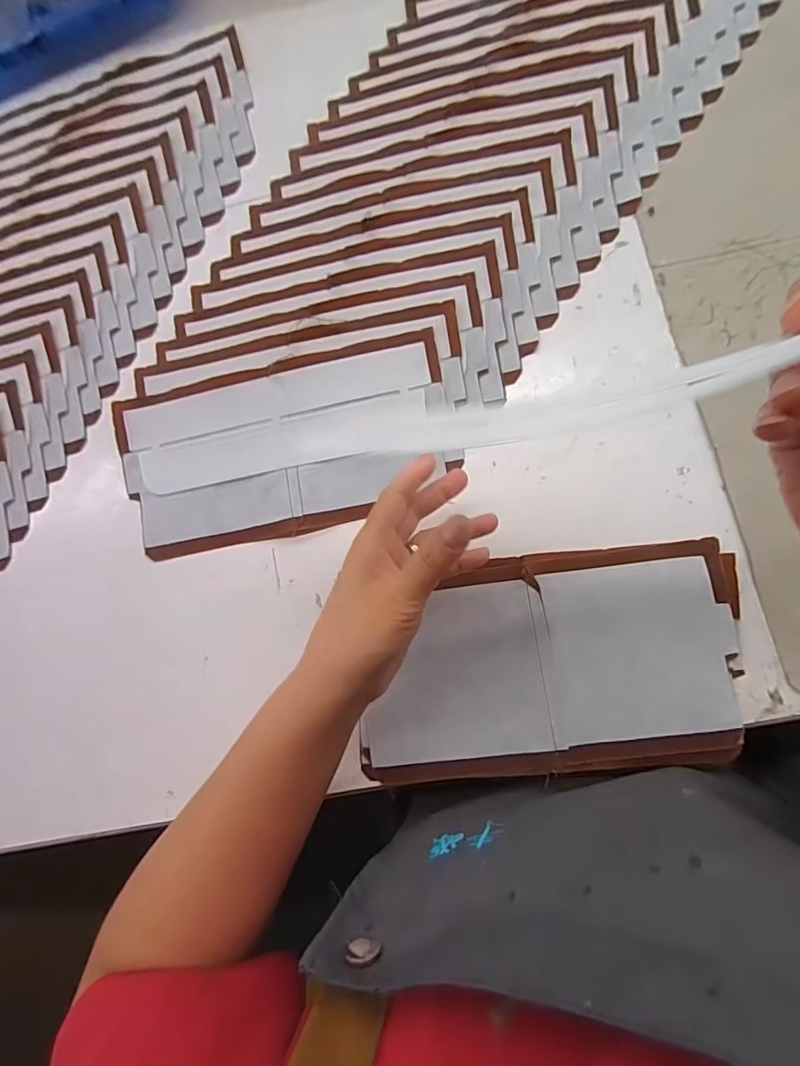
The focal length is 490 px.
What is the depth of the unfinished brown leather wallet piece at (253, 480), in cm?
35.6
